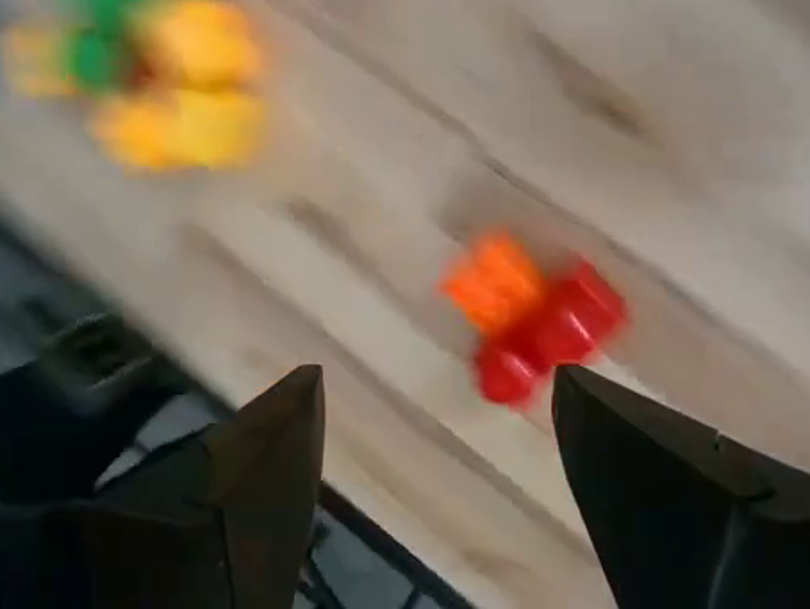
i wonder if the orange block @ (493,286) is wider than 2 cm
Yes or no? yes
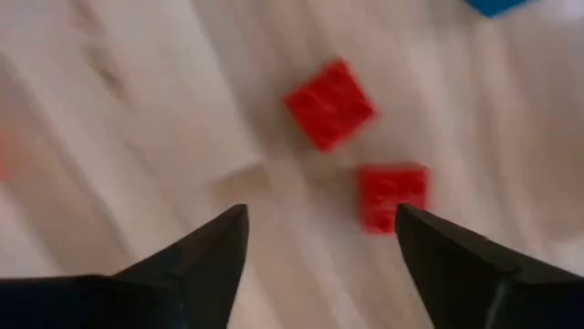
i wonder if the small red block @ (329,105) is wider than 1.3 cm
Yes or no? yes
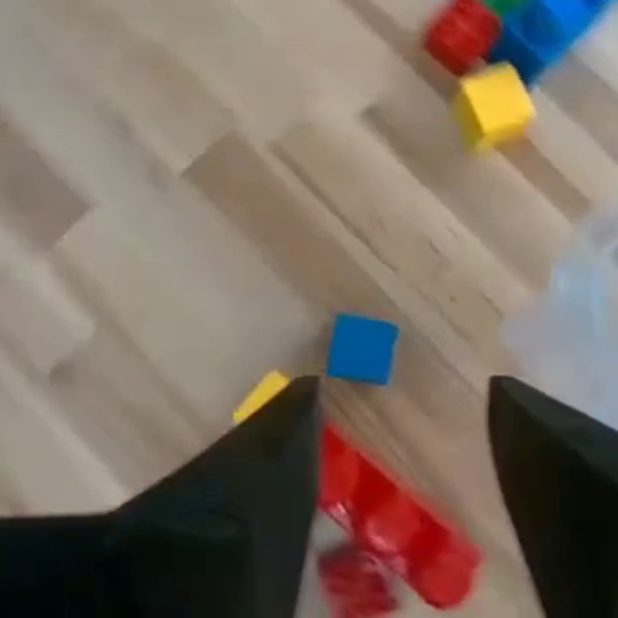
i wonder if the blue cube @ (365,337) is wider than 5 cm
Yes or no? no
